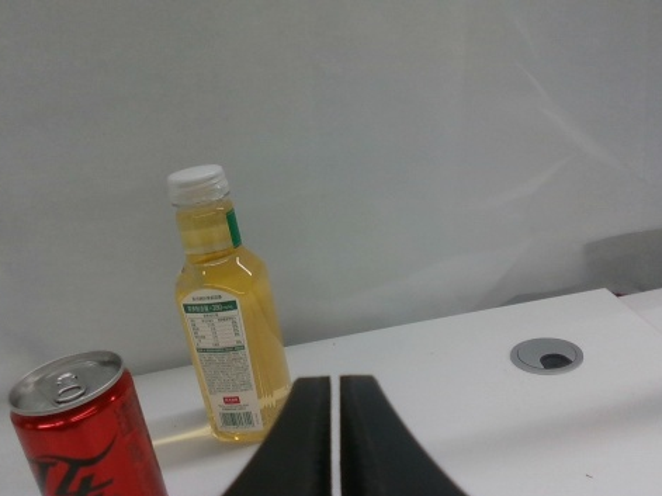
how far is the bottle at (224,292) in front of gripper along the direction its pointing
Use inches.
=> Projected onto the approach axis, the distance from the fingertips to the bottle at (224,292) comes to 11.6 inches.
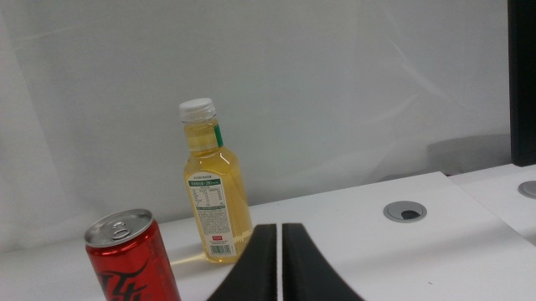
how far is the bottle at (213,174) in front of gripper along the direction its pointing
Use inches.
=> Projected onto the approach axis, the distance from the fingertips to the bottle at (213,174) comes to 11.6 inches.
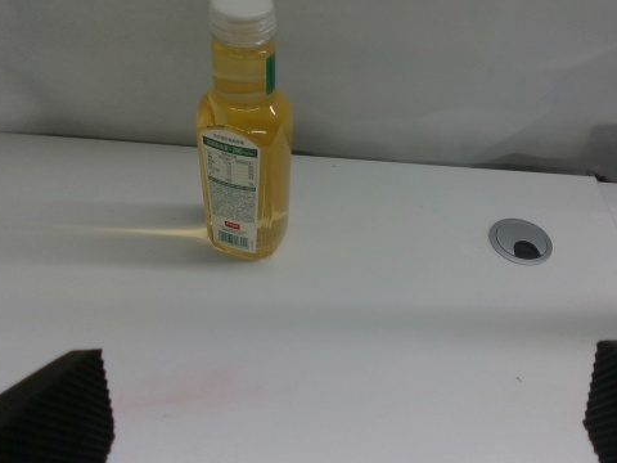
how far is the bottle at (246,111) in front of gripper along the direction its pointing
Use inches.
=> Projected onto the approach axis, the distance from the fingertips to the bottle at (246,111) comes to 11.3 inches.
